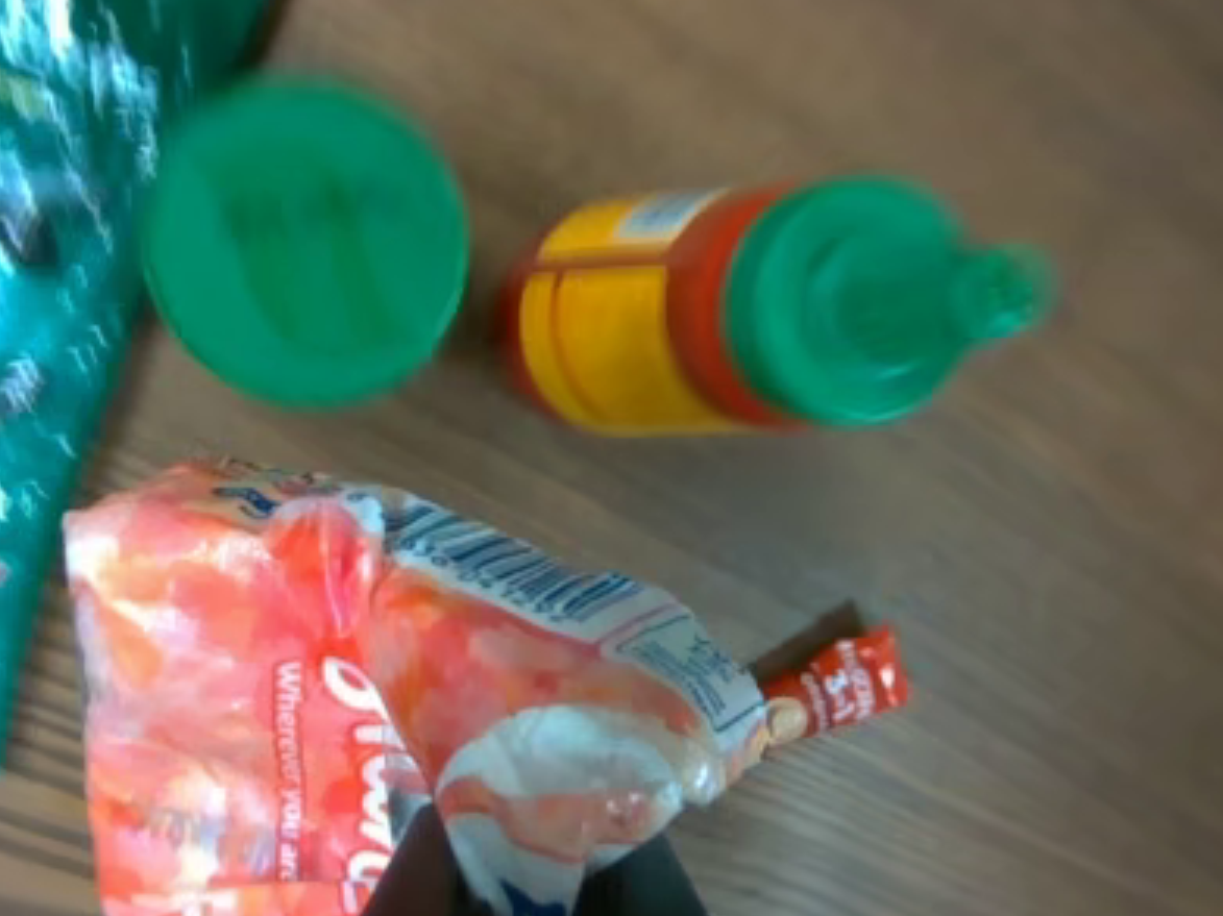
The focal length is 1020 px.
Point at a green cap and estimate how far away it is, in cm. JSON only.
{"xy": [304, 229], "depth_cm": 20.5}
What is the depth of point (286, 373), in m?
0.21
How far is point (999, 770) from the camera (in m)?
0.38
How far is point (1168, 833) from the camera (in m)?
0.41
